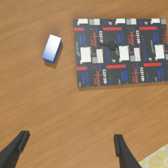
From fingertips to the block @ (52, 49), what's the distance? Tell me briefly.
Estimated at 22.9 cm.
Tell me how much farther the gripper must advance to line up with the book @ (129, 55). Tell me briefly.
Around 24.5 cm forward.
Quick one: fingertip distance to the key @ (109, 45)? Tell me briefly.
25.7 cm, roughly.
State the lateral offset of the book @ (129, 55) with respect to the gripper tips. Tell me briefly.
Around 10.9 cm to the right.
